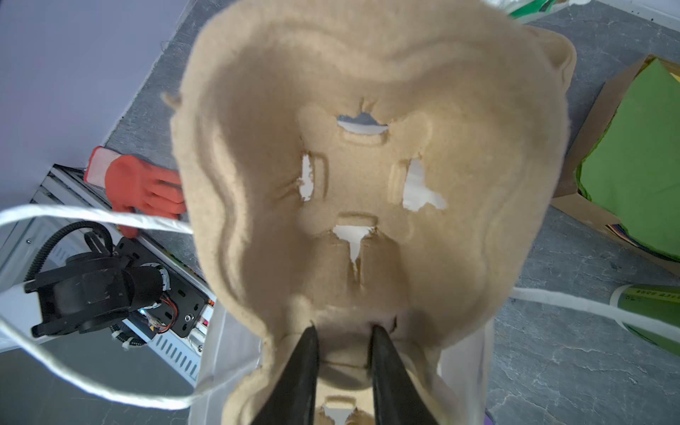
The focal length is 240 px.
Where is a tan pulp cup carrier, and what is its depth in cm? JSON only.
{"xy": [464, 78], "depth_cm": 5.8}
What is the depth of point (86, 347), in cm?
41.6
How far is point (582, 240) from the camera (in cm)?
34.5
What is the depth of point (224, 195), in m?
0.064
